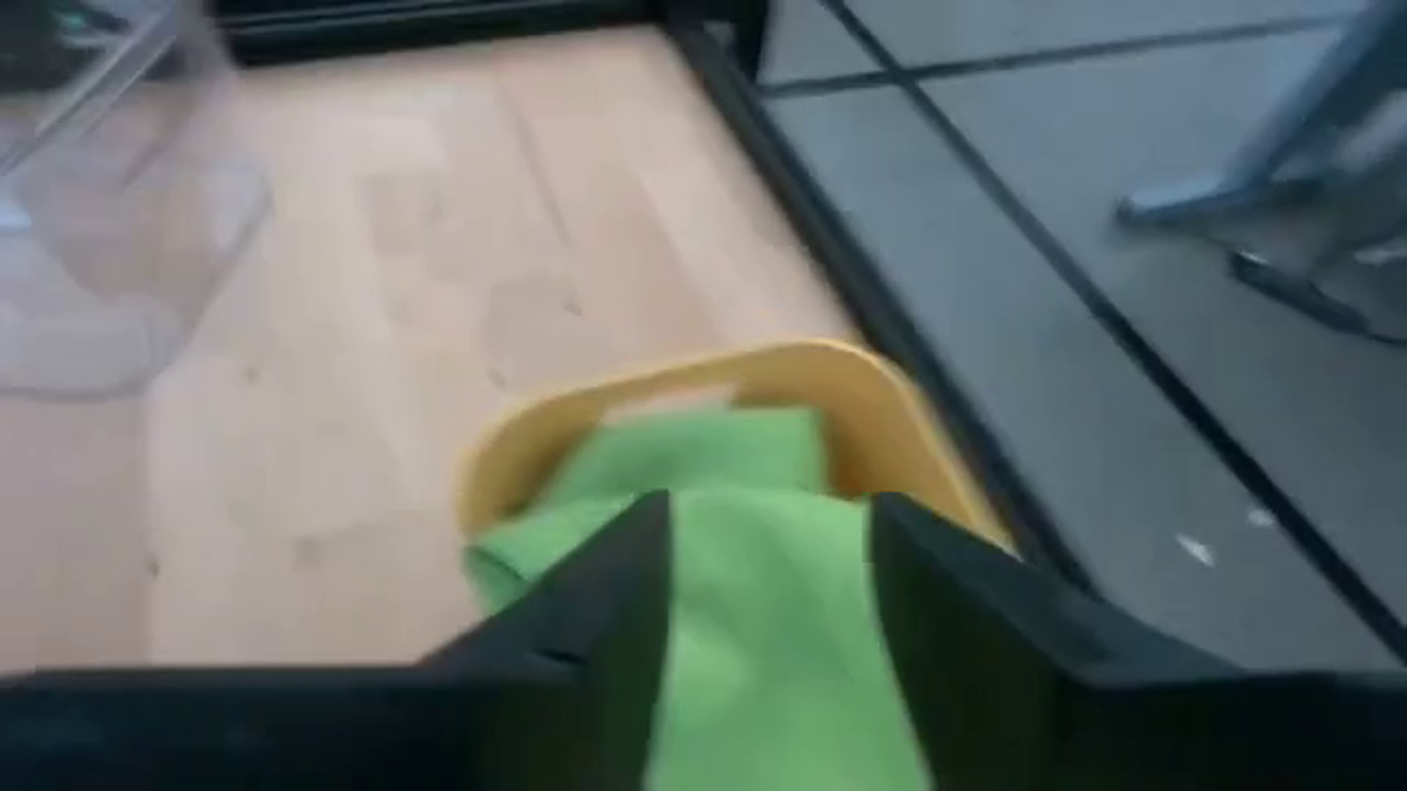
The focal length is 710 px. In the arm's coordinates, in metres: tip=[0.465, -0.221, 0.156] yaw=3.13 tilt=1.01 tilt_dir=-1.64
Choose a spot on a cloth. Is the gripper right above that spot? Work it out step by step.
Cloth: at (783, 717)
Where the gripper would land: (723, 668)
Gap right in the picture ≈ 0.015 m
Gap up in the picture ≈ -0.010 m
Picture right, in the arm's axes = (cos(yaw), sin(yaw)) = (cos(3.13), sin(3.13)) = (-1.000, 0.012)
Picture up, in the arm's axes = (-sin(yaw), cos(yaw)) = (-0.012, -1.000)
Move = gap right × picture right + gap up × picture up = 0.015 × (-1.000, 0.012) + (-0.010) × (-0.012, -1.000) = (-0.015, 0.010) m
New position = tip + move = (0.465, -0.221) + (-0.015, 0.010) = (0.450, -0.211) m
Length of the move = √((-0.015)² + 0.010²) = 0.018 m
Lined up (within 0.02 m)? 0.018 < 0.02, so yes
